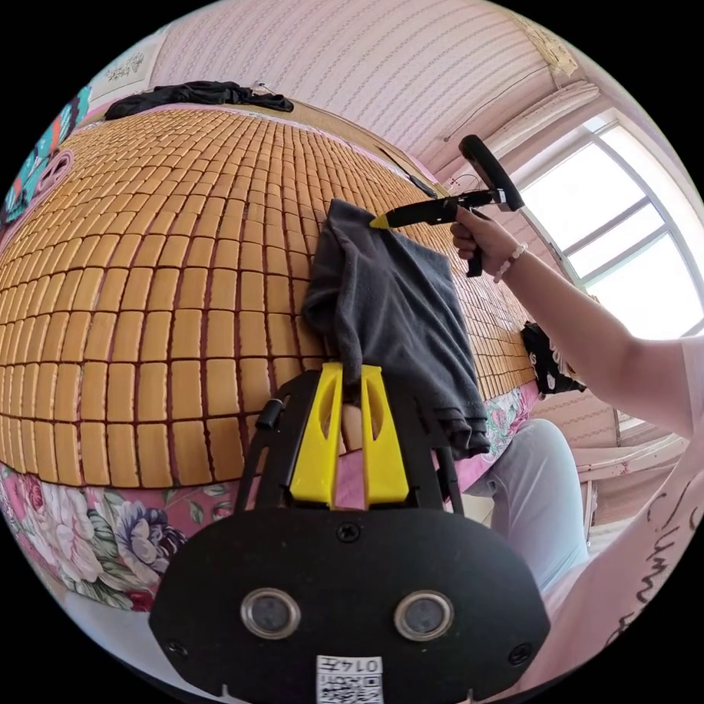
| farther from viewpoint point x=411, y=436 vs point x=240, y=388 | point x=240, y=388 |
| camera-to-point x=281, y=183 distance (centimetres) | 24.4 |
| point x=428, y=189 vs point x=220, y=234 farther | point x=428, y=189 |
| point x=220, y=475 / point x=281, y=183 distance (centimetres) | 34.3 |
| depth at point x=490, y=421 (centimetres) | 28.4 |
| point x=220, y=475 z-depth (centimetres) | 9.8 |
